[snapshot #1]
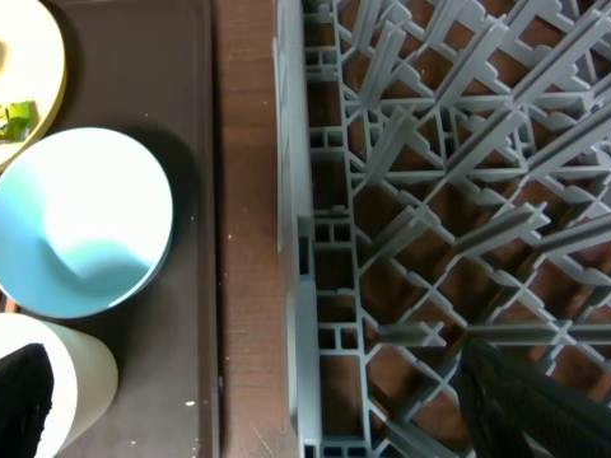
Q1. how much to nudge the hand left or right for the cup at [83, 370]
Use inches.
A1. left by 3.2

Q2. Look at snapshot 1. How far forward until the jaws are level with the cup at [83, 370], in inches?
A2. 3.3

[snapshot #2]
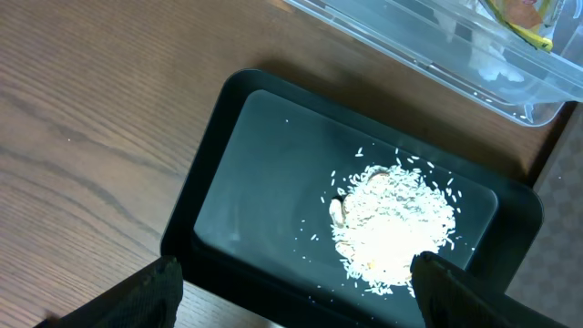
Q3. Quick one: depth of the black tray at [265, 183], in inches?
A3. 11.0

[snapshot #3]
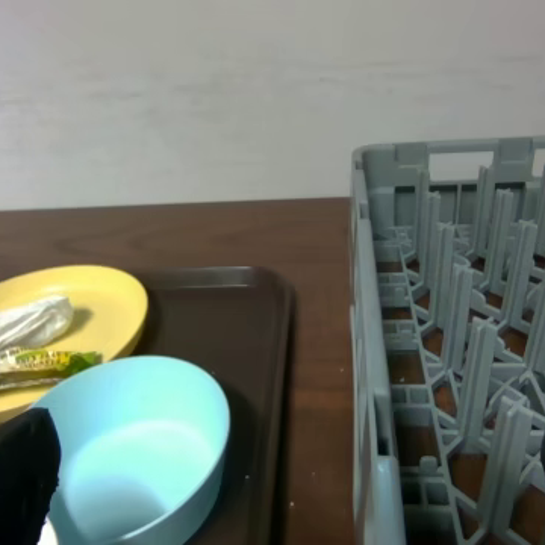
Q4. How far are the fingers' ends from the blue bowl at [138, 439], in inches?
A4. 9.0

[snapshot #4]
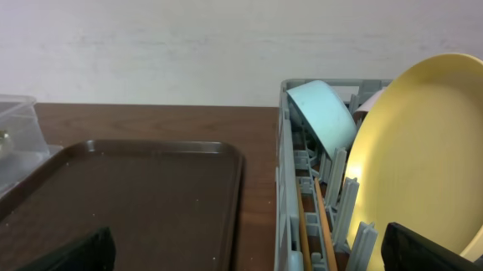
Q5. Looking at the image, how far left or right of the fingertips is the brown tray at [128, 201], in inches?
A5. left by 5.9

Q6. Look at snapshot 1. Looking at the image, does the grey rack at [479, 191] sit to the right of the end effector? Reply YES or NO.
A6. YES

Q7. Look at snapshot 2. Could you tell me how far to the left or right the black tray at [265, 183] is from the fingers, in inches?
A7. left by 1.0

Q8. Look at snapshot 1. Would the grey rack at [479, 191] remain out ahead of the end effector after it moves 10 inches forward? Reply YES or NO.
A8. NO

